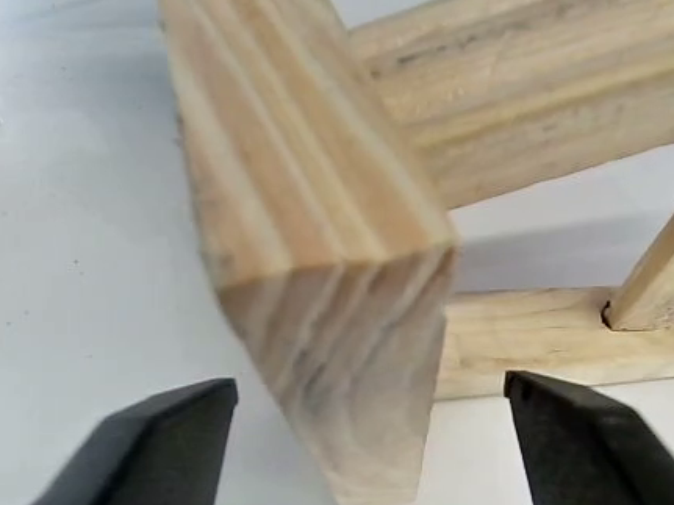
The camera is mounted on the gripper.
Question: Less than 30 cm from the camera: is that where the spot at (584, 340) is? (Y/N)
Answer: Y

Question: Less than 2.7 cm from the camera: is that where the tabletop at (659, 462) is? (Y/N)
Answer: N

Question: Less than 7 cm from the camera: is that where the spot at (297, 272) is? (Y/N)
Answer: Y

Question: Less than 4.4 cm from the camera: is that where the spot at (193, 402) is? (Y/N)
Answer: N

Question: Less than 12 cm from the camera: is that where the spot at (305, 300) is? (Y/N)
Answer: Y

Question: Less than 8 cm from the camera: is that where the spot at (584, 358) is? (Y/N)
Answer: N

